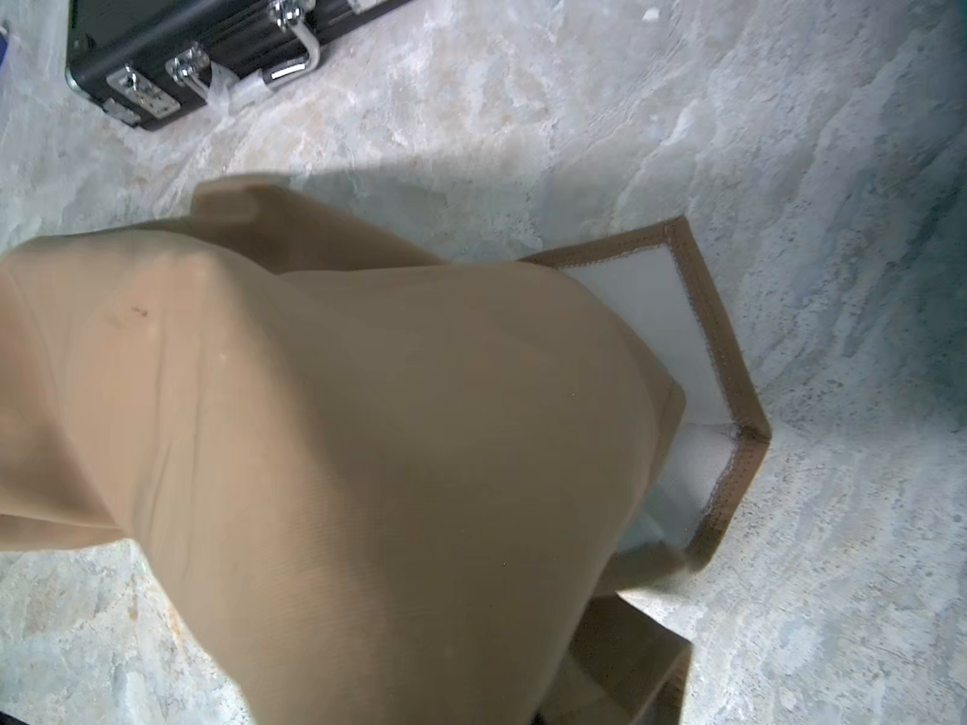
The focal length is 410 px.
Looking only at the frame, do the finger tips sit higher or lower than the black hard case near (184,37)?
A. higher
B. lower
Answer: B.
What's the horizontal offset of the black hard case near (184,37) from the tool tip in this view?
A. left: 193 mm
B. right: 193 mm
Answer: A.
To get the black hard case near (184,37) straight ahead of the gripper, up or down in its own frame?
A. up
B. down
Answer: A.
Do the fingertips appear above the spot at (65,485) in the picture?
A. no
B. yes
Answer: A.
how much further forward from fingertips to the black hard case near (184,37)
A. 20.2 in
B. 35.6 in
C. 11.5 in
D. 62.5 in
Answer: C.
